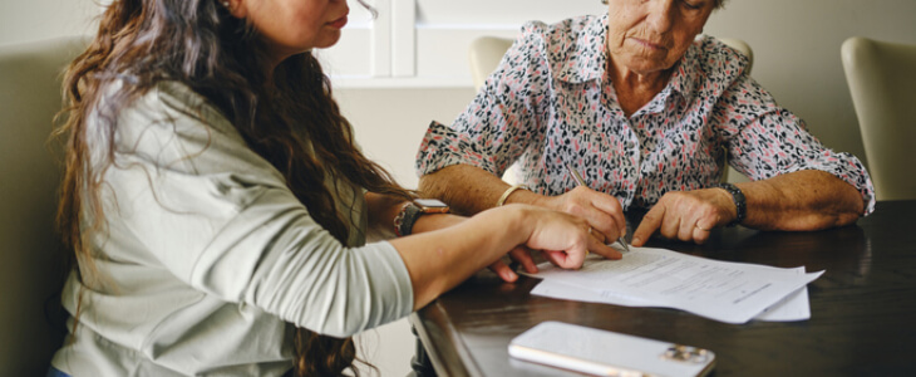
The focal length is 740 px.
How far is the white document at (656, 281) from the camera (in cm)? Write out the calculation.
Edge pixels: (525, 274), (809, 310)
Physical size ≈ 32.8 cm
Apparent size = sqrt((809 - 525)^2 + (310 - 274)^2) = 286 px
Distance = focal length * physical size / apparent size = 740 * 32.8 / 286 = 84.9 cm
